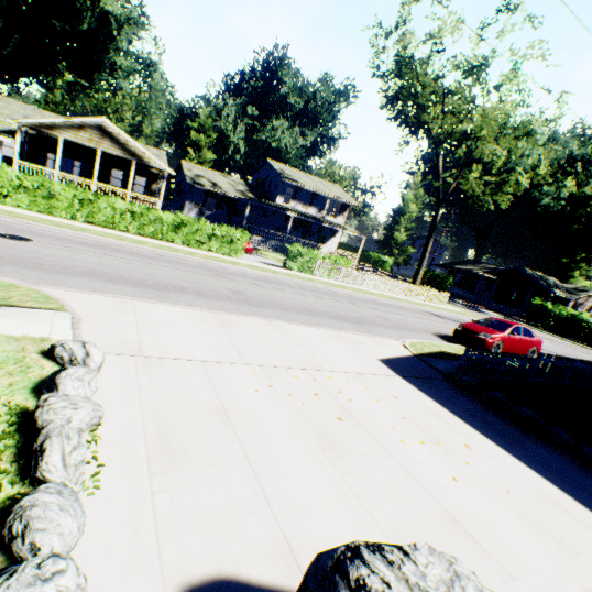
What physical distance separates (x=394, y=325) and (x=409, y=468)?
39.5 feet

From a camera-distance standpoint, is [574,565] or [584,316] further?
[584,316]

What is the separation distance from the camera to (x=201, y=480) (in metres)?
3.95

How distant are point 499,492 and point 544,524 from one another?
24.8 inches

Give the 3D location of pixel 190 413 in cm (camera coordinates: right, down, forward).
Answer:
(-158, 176, 515)

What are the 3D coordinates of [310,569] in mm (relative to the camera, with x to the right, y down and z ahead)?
(106, 2028, 2548)

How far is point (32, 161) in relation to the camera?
2857cm

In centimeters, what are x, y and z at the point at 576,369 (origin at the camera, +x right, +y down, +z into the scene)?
(1126, 298, 1473)

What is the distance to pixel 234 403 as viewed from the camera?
580 centimetres

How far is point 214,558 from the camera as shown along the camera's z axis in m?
3.10

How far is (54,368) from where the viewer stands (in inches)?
204

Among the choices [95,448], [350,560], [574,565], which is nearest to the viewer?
[350,560]

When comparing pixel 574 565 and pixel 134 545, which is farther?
pixel 574 565

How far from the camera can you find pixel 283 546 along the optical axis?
3.45 meters

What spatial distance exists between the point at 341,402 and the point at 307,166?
56.8 metres

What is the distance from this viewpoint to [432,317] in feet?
78.7

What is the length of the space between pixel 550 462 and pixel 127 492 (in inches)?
316

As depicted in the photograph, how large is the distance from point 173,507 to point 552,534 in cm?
525

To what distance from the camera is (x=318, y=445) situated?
5.37 metres

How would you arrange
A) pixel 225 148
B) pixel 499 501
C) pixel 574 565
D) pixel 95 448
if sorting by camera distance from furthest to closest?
pixel 225 148 → pixel 499 501 → pixel 574 565 → pixel 95 448

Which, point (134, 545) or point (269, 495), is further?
point (269, 495)

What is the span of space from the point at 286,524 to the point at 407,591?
1965 mm

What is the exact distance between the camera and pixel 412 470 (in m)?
5.50
